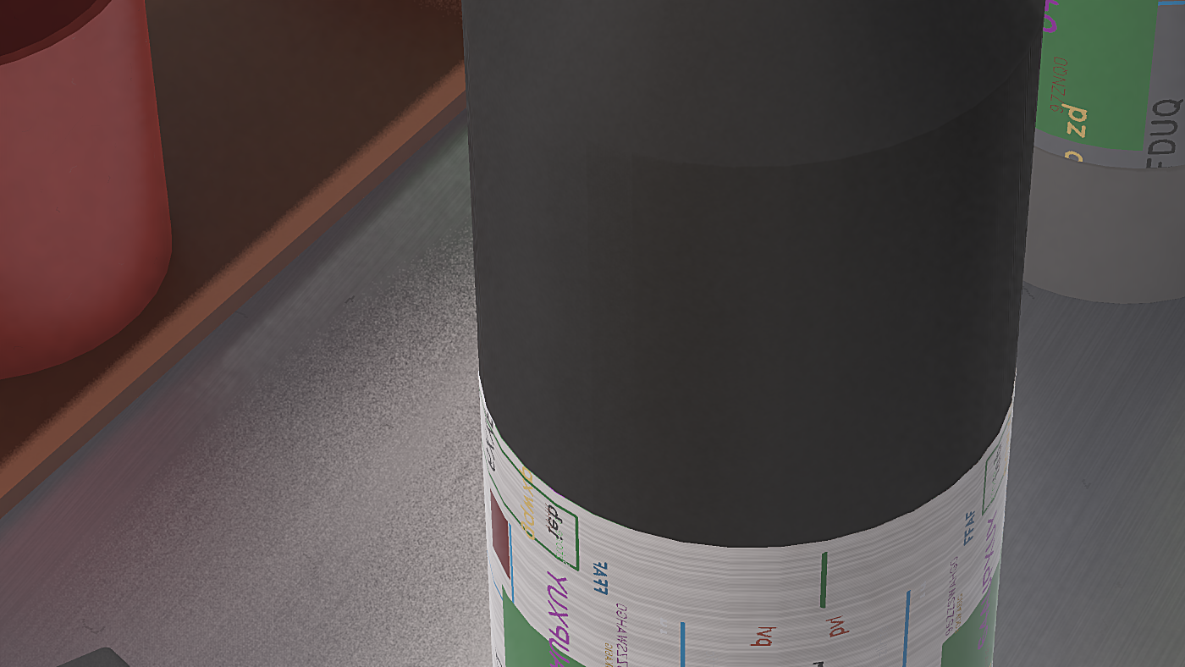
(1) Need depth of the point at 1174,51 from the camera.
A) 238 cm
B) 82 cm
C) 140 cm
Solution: B
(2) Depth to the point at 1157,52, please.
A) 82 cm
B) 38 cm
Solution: A
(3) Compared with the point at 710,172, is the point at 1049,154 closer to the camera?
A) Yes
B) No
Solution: B
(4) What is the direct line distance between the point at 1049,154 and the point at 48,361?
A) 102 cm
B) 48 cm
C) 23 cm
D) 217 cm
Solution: C
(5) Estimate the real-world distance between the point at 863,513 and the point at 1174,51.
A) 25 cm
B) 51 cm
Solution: A
